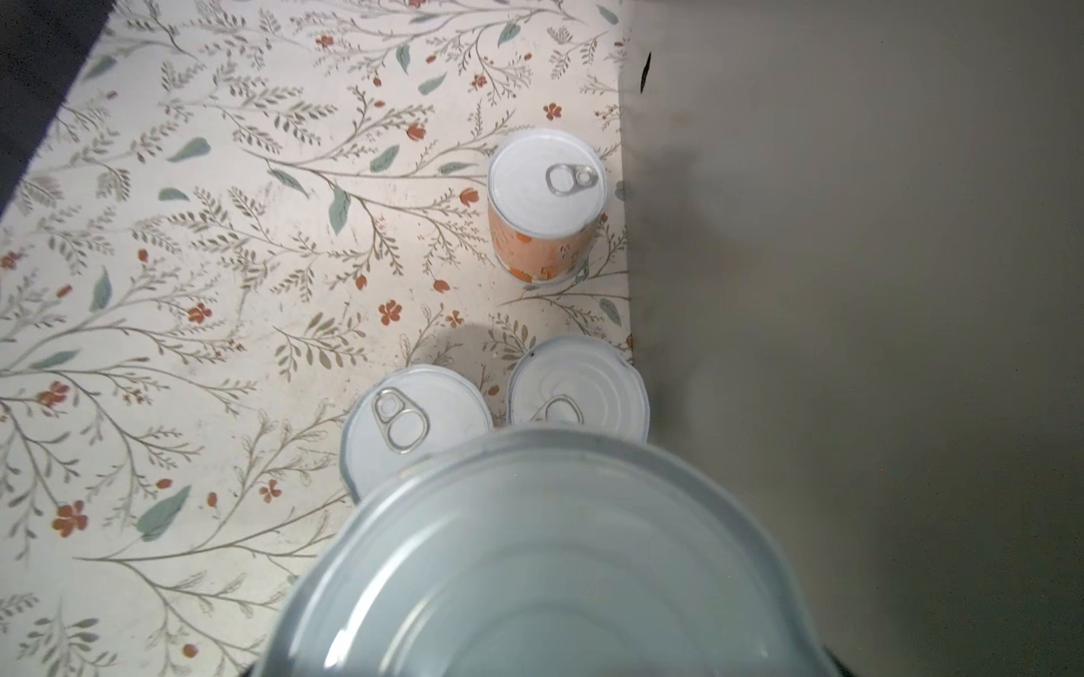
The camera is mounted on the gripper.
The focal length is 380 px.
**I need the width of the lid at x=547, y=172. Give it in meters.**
0.07 meters

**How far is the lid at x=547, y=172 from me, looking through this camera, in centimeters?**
24 centimeters

